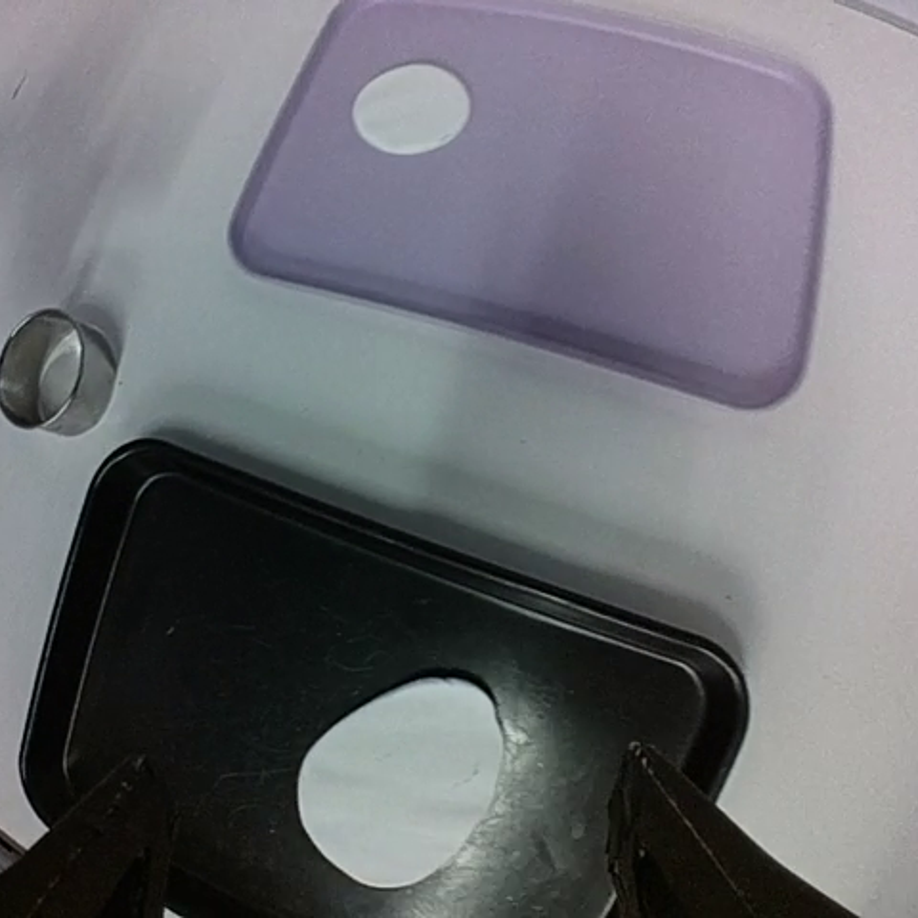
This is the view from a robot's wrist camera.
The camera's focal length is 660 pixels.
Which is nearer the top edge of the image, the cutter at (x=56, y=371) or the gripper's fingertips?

The cutter at (x=56, y=371) is closer to the top edge than the gripper's fingertips.

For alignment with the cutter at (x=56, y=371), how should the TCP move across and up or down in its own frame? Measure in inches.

The gripper should go 8.0 in left and 1.1 in down.

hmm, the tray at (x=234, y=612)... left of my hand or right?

Hmm, left.

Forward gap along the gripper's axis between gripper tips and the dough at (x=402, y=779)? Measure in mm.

Looks like 131 mm.

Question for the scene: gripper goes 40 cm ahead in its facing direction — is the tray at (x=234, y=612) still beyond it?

No

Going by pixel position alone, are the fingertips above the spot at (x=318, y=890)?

Yes.

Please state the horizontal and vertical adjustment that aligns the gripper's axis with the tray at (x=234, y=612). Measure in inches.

To center the tray at (x=234, y=612) on the tool axis, the gripper moves 3.1 in left and 4.9 in down.

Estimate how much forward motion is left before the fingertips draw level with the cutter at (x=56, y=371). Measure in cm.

29.8 cm along the approach axis.

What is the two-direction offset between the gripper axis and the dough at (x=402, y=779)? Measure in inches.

The alignment correction needed for the dough at (x=402, y=779) in the gripper's own frame is 0.3 in right and 7.0 in down.

